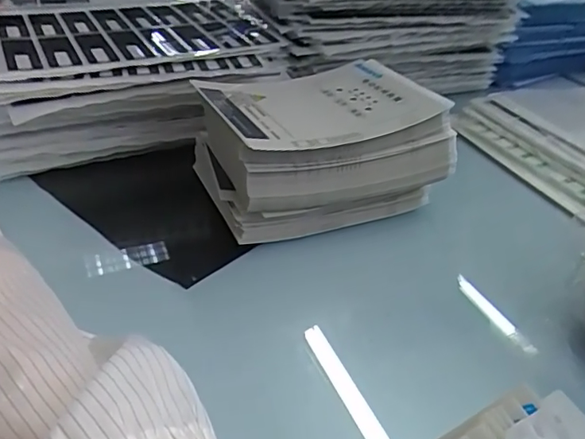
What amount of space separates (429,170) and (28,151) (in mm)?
360

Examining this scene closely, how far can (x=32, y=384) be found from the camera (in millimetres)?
237

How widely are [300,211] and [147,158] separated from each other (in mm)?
203

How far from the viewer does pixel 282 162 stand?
385 mm

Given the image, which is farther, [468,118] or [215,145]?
[468,118]

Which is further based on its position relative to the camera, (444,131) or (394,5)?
(394,5)

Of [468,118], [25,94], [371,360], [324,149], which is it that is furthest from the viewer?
[468,118]

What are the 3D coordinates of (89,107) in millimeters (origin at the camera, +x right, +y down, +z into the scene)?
(-180, -99, 467)

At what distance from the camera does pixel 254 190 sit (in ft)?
1.259

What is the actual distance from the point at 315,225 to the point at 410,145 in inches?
3.96

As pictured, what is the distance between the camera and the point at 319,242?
0.443m

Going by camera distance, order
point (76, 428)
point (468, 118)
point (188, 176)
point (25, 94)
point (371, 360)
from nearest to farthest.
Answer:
point (76, 428), point (25, 94), point (371, 360), point (188, 176), point (468, 118)

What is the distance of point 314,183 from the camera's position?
0.401 m

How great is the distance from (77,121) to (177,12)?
22.3cm

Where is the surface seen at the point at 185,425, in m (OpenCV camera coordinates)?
(-0.047, 0.090, 0.231)

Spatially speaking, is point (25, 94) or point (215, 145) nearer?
point (25, 94)

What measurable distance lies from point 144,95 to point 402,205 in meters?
0.256

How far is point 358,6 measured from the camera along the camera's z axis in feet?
1.874

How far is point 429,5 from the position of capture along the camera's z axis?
0.579 metres

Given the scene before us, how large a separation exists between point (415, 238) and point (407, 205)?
0.100ft

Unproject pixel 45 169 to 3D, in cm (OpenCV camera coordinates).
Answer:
(-23.4, -4.7, 49.7)

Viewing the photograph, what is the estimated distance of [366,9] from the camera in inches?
22.65

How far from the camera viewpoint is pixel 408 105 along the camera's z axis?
44.0 centimetres
